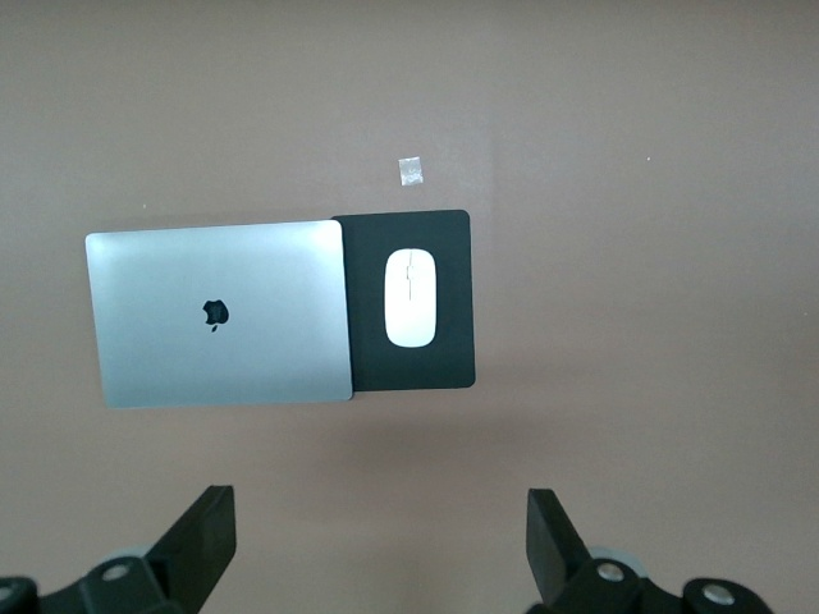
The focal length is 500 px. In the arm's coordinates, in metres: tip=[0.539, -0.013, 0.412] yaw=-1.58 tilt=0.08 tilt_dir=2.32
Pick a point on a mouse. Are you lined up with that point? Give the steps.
Mouse: pixel (411, 297)
Where the gripper would land: (424, 316)
Gap right in the picture: about -0.014 m
Gap up in the picture: about 0.022 m
Picture right, in the arm's axes = (cos(yaw), sin(yaw)) = (cos(-1.58), sin(-1.58)) = (-0.009, -1.000)
Picture up, in the arm's axes = (-sin(yaw), cos(yaw)) = (1.000, -0.009)
Move = gap right * picture right + gap up * picture up = -0.014 * (-0.009, -1.000) + 0.022 * (1.000, -0.009) = (0.022, 0.014) m
New position = tip + move = (0.539, -0.013) + (0.022, 0.014) = (0.561, 0.001) m
Length of the move = sqrt(0.022^2 + 0.014^2) = 0.026 m
Lined up (within 0.02 m)? 0.026 >= 0.02, so no
